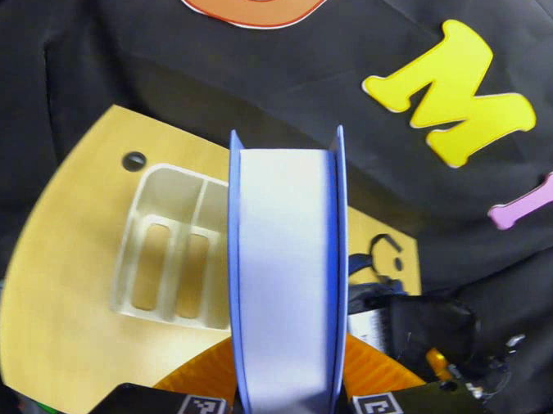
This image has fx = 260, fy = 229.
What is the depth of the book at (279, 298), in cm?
9.6
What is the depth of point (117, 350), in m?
0.321
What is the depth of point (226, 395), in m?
0.076
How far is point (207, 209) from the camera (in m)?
0.412
